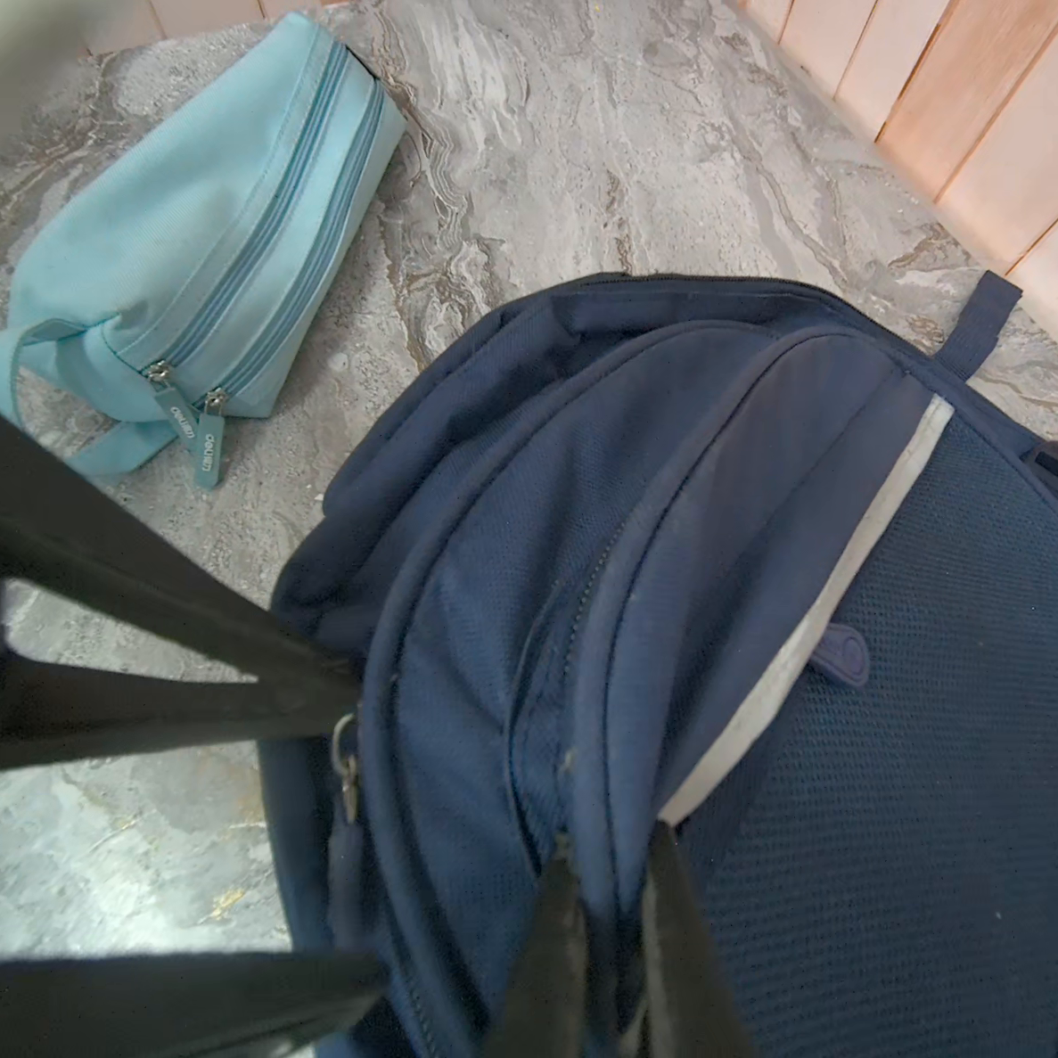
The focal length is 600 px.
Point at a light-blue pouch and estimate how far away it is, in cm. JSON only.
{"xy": [200, 269], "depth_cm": 25.3}
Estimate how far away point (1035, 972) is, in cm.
14.2
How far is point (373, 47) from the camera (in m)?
0.40
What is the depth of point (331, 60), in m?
0.32
